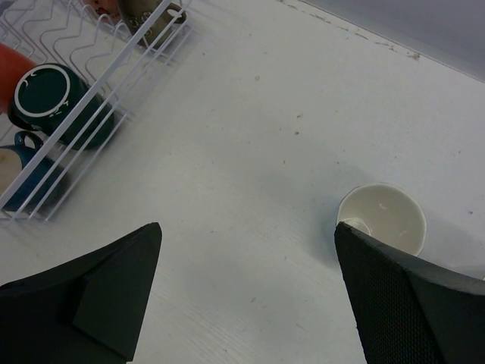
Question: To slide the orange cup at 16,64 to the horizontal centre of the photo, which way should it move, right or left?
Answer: right

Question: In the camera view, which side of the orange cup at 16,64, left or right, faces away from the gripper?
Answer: left

